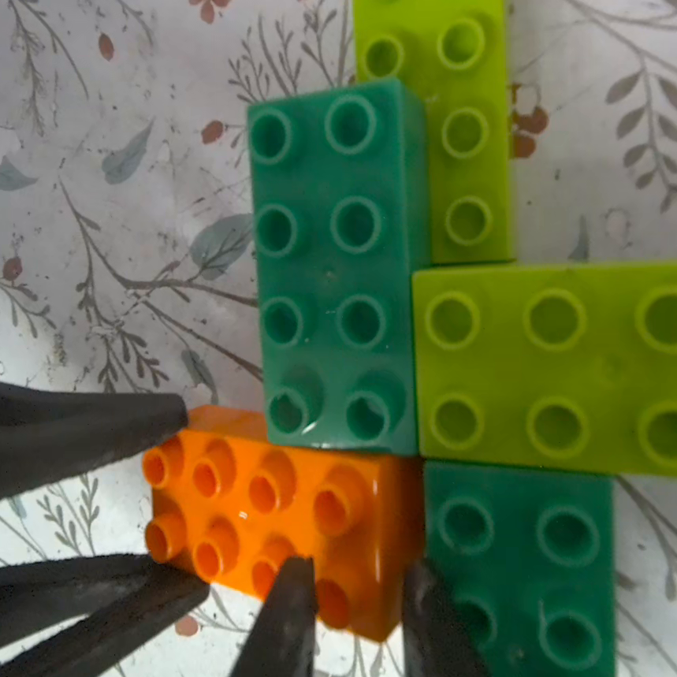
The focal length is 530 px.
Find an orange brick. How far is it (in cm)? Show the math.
Position in the image: (254, 503)
Edges: (257, 596), (299, 448)
Size in the image = √((299 - 257)² + (596 - 448)²) = 154 px
Actual size ≈ 3.2 cm
Distance from the camera = focal length · actual size / size in the image = 530 · 3.2 / 154 = 11.0 cm
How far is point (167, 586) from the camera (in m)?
0.12
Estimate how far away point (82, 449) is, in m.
0.10
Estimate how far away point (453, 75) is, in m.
0.11
